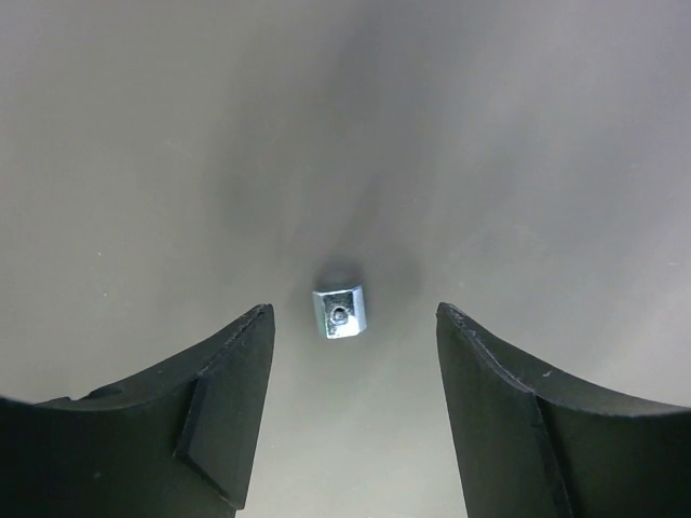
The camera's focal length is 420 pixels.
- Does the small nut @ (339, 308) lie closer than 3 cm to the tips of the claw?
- yep
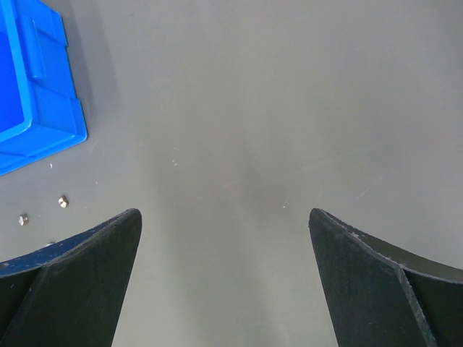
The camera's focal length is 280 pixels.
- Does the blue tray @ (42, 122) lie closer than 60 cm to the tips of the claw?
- yep
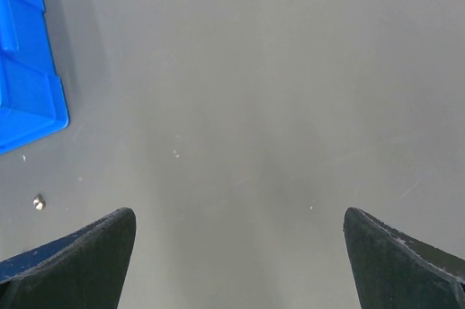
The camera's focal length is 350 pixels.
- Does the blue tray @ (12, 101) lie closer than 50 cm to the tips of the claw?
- yep
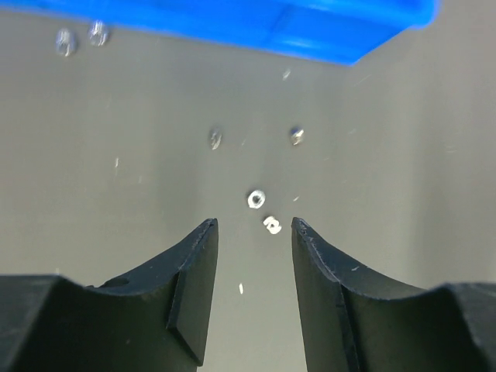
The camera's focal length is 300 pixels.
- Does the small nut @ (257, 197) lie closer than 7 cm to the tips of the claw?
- nope
